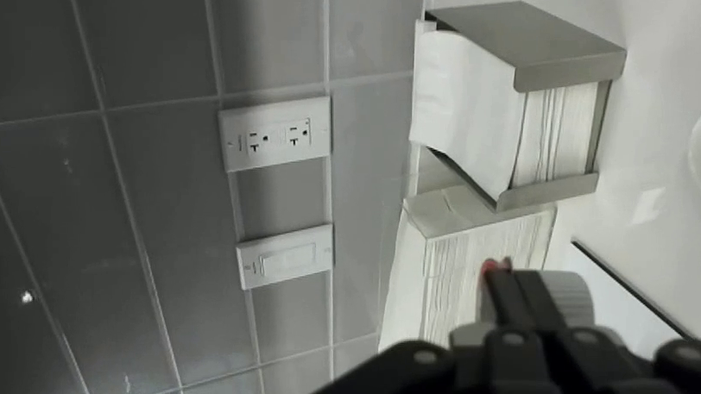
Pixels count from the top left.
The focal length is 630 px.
Relative to the camera, the point at (x=138, y=146) sits at a depth of 617 mm.
In this photo, of the point at (x=123, y=252) and the point at (x=530, y=176), the one closer to the camera is the point at (x=530, y=176).
Given the point at (x=299, y=368) and the point at (x=232, y=284), the farther one from the lens is the point at (x=299, y=368).
The point at (x=334, y=272) is at a depth of 793 mm.
The camera sees the point at (x=203, y=384) at a depth of 827 mm.
